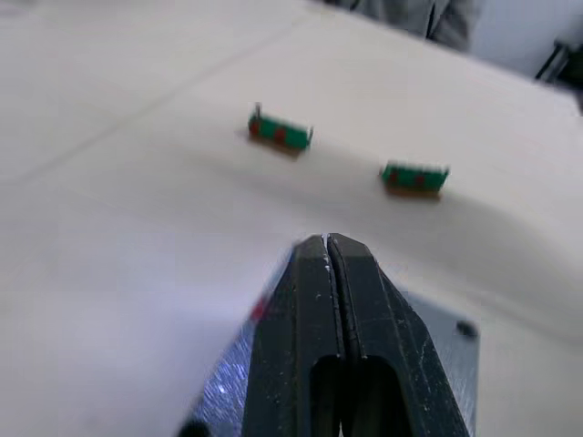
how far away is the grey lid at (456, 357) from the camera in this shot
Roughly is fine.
The depth is 158 millimeters.
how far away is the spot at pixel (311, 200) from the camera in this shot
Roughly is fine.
The depth is 245 millimeters.
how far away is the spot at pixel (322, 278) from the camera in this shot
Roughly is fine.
The depth is 72 millimeters.
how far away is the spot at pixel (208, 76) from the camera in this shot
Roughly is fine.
The depth is 340 millimeters.
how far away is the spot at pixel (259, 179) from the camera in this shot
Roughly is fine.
The depth is 249 millimeters.
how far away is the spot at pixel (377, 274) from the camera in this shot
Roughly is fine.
The depth is 73 millimeters.
